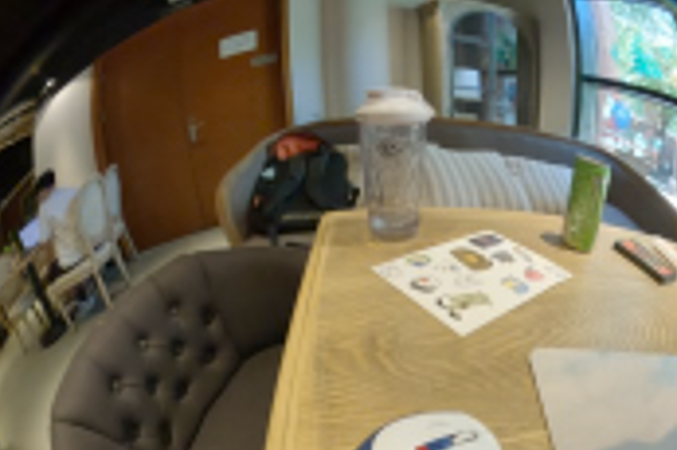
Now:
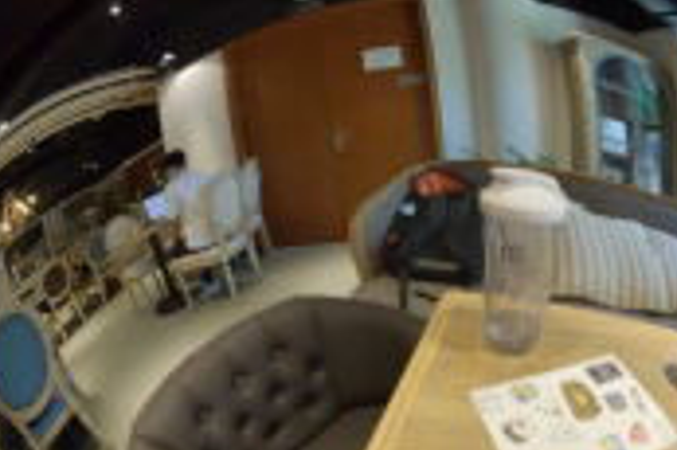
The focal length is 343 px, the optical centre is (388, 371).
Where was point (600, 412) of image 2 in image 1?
[492, 265]
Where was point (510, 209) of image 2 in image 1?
[384, 113]
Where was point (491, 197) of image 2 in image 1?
[365, 109]
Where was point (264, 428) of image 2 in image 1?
[173, 388]
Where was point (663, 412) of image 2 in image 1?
[549, 261]
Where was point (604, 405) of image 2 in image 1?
[494, 260]
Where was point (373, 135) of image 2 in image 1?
[225, 119]
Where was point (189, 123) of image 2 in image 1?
[57, 144]
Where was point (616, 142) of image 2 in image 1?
[468, 89]
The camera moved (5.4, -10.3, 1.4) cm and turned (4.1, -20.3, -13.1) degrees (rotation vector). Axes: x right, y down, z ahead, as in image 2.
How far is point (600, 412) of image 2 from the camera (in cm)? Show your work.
Same point in image 1: (492, 265)
Lens distortion: too large to triangulate
Depth: about 31.7 cm
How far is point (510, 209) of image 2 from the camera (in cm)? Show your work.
Same point in image 1: (384, 113)
Lens distortion: too large to triangulate
Depth: about 28.9 cm
